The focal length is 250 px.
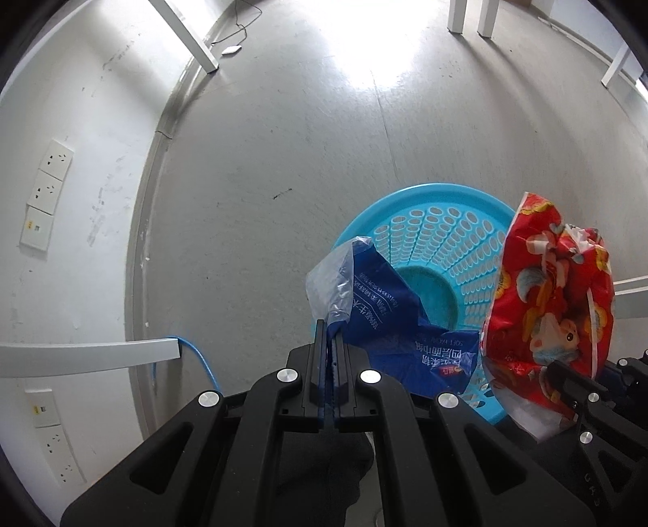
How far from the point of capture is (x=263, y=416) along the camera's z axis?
0.060m

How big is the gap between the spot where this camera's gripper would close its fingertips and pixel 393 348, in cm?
4.7

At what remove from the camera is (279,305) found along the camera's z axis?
501mm

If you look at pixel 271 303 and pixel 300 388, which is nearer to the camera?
pixel 300 388

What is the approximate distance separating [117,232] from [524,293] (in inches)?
31.66

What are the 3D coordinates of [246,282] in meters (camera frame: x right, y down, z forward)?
(-0.177, 0.030, 0.523)

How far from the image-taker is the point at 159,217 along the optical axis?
0.614 m

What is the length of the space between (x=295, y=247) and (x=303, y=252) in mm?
20

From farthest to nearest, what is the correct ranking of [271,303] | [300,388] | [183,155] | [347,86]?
[183,155], [347,86], [271,303], [300,388]

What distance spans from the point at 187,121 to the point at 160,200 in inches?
12.53

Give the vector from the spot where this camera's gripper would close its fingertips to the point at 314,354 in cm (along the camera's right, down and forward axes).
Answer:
(-0.5, 0.0, -3.4)

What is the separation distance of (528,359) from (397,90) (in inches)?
27.42

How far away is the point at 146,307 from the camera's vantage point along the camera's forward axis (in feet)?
1.871

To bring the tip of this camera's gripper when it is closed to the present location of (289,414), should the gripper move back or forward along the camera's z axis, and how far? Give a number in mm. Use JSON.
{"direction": "back", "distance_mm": 64}

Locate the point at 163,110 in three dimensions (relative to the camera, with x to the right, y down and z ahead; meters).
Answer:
(-0.597, -0.576, 0.620)

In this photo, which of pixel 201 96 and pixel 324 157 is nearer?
pixel 324 157

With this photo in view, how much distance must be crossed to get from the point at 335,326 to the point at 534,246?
131 millimetres

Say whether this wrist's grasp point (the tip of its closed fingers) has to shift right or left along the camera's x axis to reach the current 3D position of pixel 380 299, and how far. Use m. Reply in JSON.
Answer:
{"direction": "right", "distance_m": 0.032}

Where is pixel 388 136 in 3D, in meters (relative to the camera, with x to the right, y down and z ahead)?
(0.145, -0.314, 0.519)

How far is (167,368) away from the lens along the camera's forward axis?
528 mm

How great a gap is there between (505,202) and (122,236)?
97.7 cm

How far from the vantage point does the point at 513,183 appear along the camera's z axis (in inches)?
17.41

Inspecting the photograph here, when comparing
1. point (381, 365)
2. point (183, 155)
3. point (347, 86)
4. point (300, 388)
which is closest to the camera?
point (300, 388)

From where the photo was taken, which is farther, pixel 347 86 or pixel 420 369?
pixel 347 86

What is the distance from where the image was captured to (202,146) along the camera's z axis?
24.74 inches

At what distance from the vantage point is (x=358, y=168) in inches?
20.43

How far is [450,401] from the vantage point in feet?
0.212
